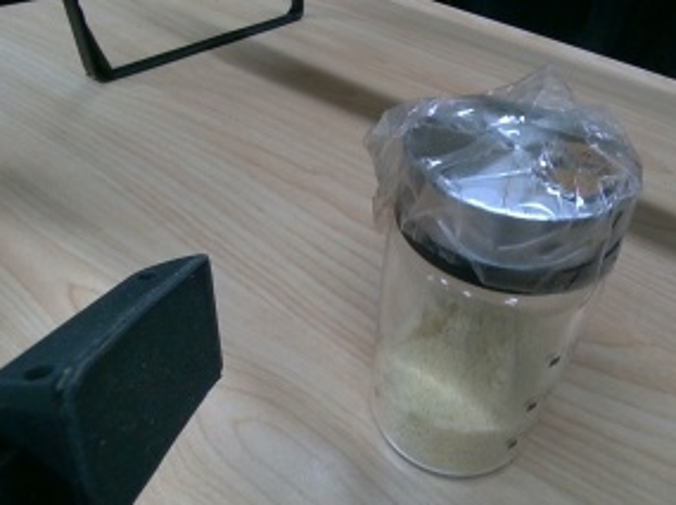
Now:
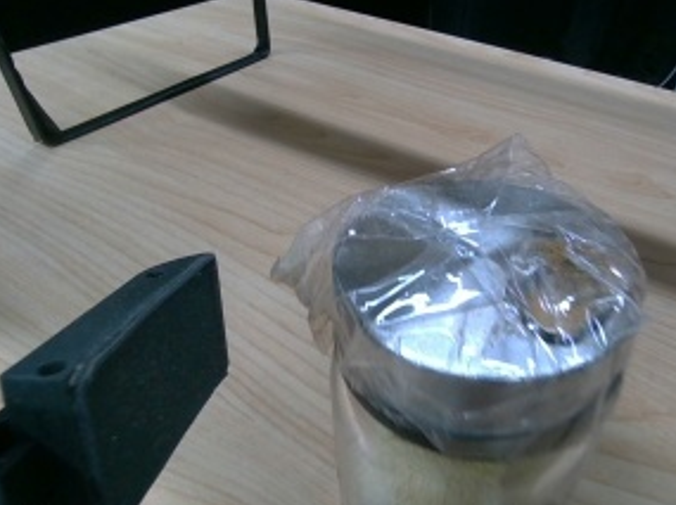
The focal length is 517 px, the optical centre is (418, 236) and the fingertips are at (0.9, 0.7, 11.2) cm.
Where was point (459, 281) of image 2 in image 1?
[502, 162]
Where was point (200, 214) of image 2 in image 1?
[240, 151]
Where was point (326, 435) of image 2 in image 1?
[354, 335]
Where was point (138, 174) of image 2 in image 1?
[183, 112]
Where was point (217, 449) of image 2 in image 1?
[261, 338]
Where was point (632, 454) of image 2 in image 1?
[616, 371]
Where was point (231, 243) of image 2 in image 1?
[269, 177]
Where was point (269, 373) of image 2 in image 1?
[306, 283]
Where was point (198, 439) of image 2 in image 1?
[245, 329]
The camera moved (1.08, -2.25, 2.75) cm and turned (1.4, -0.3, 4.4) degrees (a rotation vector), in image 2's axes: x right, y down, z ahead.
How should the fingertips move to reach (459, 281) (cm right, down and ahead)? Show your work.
Match in image 1: (502, 162)
Lens distortion: small
With the camera's turn undone = (502, 162) rotated by (-1.4, 0.3, -4.4) degrees = (499, 168)
Disparity in y = 168 - 281 = -113 px
Pixels from centre = 168 - 236 = -68 px
Depth = (focal length · move down - pixels from centre · move ahead) / disparity = (517 · (-2.25) - (-68) · 2.75) / (-113) = (-1163.25 - (-187)) / (-113) = -976.25 / (-113) = 8.6 cm
Right of the camera = (x - centre x) · depth / focal length = (459 - 418) · 8.6 / 517 = 0.7 cm
Down from the camera = (y - centre y) · depth / focal length = (281 - 236) · 8.6 / 517 = 0.7 cm
From the fingertips = (right, down, depth) - fingertips = (0.7, 0.7, 8.6) - (0.9, 0.7, 11.2) = (-0.2, 0.0, -2.6) cm
Is that point where the fingertips would close? maybe
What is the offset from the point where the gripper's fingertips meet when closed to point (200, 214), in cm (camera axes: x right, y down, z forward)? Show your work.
Match in image 1: (240, 151)
Lens distortion: small
With the camera's turn undone = (240, 151) rotated by (-1.4, 0.3, -4.4) degrees = (238, 178)
Disparity in x = 238 - 200 = 38 px
Pixels from centre = 238 - 418 = -180 px
Depth = (focal length · move right - pixels from centre · move ahead) / disparity = (517 · 1.08 - (-180) · 2.75) / 38 = (558.36 - (-495)) / 38 = 1053.36 / 38 = 27.7 cm
Right of the camera = (x - centre x) · depth / focal length = (200 - 418) · 27.7 / 517 = -11.7 cm
Down from the camera = (y - centre y) · depth / focal length = (214 - 236) · 27.7 / 517 = -1.2 cm
From the fingertips = (right, down, depth) - fingertips = (-11.7, -1.2, 27.7) - (0.9, 0.7, 11.2) = (-12.6, -1.9, 16.5) cm
Is that point where the fingertips would close? no
